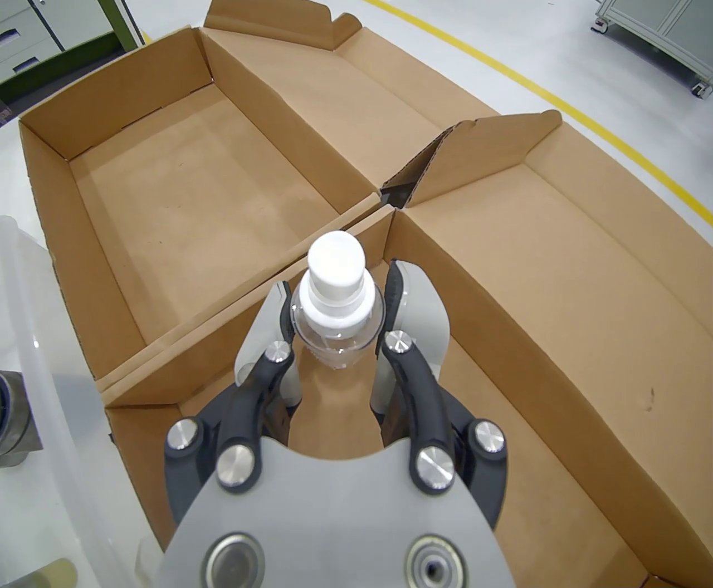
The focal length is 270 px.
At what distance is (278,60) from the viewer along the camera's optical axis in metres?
0.278

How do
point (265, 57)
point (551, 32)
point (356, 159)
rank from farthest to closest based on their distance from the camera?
point (551, 32) > point (265, 57) > point (356, 159)

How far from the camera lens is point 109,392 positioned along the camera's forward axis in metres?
0.142

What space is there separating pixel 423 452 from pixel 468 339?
162 mm

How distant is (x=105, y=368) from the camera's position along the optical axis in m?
0.157

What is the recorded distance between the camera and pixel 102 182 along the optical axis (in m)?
0.280

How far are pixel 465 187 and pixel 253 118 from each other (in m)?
0.243

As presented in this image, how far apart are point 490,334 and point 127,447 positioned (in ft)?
0.739

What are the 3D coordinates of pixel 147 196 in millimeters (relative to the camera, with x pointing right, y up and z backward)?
(-207, 91, -271)

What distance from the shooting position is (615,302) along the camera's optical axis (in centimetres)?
19.0

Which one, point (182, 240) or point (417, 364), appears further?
point (182, 240)

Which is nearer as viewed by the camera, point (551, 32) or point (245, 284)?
point (245, 284)

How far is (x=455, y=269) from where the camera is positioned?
0.171m

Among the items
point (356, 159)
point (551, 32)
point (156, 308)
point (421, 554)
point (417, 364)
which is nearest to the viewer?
point (421, 554)

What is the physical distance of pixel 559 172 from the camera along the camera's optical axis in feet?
0.878

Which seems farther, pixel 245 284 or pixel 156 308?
pixel 156 308

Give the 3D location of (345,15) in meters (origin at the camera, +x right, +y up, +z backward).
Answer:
(0.000, 0.395, -0.367)

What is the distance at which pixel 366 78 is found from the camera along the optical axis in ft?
1.173

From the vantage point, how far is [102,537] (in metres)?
0.171

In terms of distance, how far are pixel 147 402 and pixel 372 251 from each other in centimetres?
18.4

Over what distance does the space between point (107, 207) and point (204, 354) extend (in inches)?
8.88

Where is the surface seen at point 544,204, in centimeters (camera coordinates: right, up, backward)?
(19.0, 7.7, -24.3)

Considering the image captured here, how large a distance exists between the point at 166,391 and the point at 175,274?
11.0 centimetres
